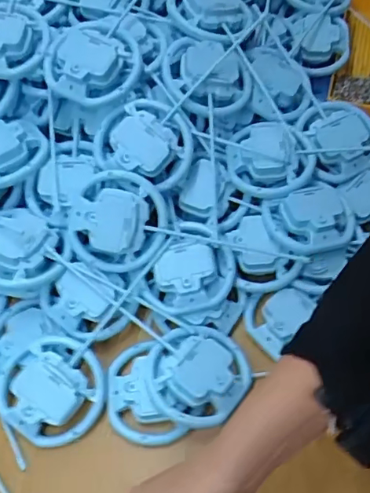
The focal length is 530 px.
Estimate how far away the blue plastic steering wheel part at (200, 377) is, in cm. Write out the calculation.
Edges: (147, 376), (252, 376)
Real size ≈ 10.3 cm
Size in pixels = 252 - 147 = 105 px
Depth = focal length * real size / size in pixels = 530 * 10.3 / 105 = 52.0 cm
